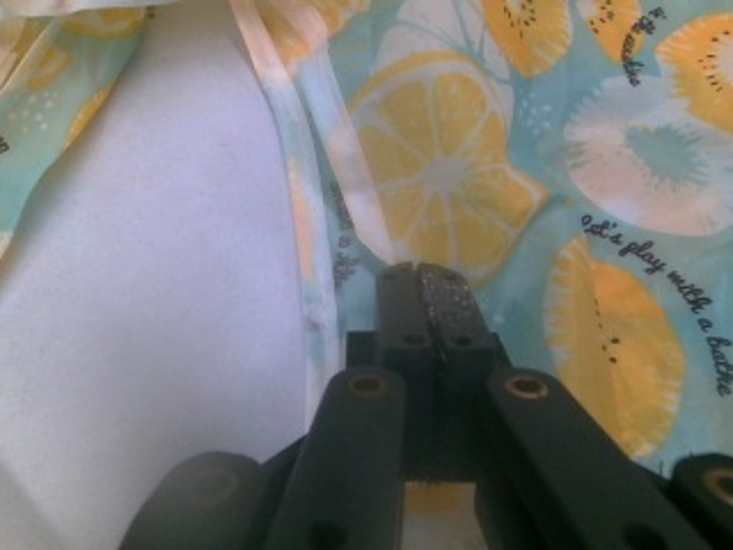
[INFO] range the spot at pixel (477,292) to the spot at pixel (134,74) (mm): 97
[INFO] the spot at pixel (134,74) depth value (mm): 121
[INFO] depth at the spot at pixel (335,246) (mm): 99
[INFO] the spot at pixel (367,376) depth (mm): 71
